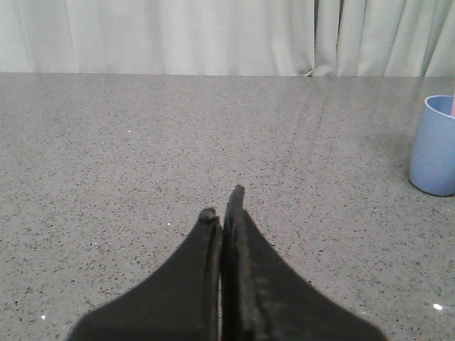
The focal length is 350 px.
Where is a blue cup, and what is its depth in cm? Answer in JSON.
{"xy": [434, 145], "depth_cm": 39.5}
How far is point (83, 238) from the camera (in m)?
0.341
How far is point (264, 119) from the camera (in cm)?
59.9
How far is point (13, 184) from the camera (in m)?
0.411
